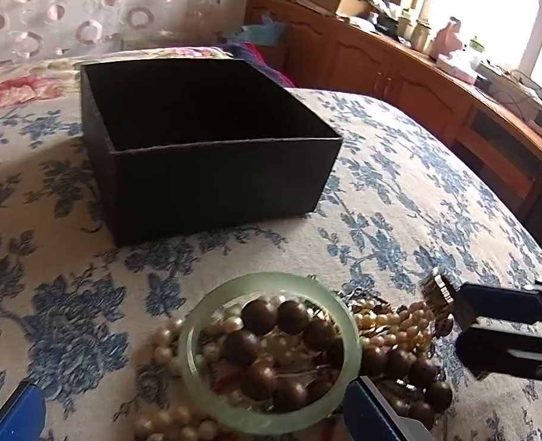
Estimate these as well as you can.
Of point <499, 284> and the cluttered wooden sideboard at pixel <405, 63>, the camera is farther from the cluttered wooden sideboard at pixel <405, 63>.
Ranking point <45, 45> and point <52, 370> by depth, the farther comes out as point <45, 45>.
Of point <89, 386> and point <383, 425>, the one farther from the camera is point <89, 386>.
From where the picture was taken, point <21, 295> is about one hundred thirty-eight millimetres away.
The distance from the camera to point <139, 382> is one hundred twenty-seven millimetres.
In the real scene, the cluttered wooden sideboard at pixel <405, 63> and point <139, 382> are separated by one thousand five hundred thirty-one millimetres, point to point.
